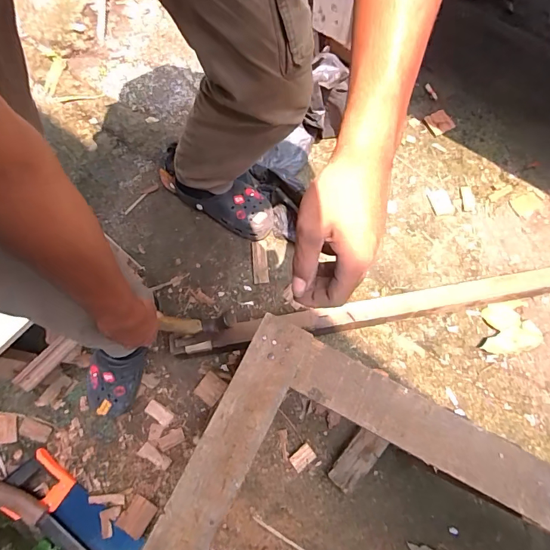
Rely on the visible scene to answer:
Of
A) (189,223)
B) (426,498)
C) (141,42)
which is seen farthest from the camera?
(141,42)

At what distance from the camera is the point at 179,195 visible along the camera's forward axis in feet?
3.069

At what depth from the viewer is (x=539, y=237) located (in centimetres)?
91.0

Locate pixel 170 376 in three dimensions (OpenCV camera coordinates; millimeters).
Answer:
(-220, 215, 821)

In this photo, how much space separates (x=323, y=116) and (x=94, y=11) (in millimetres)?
783

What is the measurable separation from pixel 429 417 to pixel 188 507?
259 mm

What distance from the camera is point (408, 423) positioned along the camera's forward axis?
16.04 inches

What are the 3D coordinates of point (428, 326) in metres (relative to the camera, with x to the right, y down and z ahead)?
(0.338, 0.113, 0.858)

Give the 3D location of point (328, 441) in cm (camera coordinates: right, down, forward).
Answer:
(10.9, 33.8, 79.0)

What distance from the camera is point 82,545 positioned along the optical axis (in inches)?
28.16

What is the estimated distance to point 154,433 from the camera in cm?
78.6

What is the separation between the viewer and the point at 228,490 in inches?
14.74

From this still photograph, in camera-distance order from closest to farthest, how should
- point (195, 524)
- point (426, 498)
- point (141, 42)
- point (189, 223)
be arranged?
point (195, 524)
point (426, 498)
point (189, 223)
point (141, 42)

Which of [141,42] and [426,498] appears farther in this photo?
[141,42]

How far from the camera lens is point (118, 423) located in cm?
79.6

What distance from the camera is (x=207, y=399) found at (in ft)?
2.615

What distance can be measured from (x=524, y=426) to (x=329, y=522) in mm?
445

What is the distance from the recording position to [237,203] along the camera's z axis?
868 millimetres

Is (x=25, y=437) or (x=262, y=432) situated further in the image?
(x=25, y=437)

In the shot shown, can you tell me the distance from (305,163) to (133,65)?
57.2cm

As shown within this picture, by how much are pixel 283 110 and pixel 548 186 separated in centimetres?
77.6

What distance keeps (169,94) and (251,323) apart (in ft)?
2.136

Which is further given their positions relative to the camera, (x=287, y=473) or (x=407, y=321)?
(x=407, y=321)
